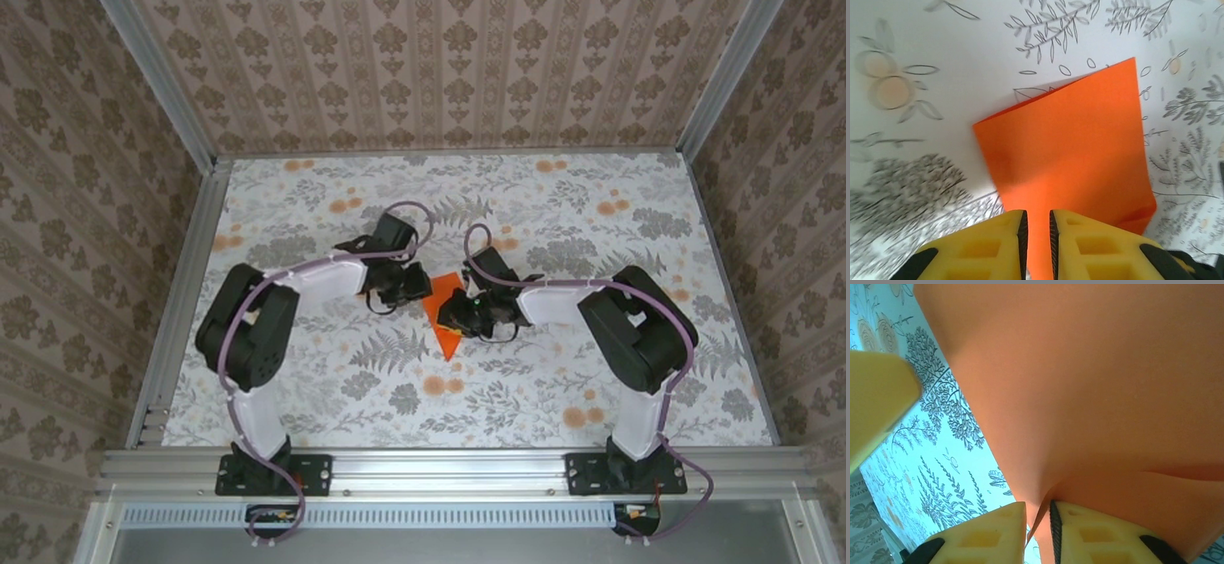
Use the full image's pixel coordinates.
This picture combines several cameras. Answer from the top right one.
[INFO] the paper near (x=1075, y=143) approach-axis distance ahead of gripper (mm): 38
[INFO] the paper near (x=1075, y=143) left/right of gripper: right
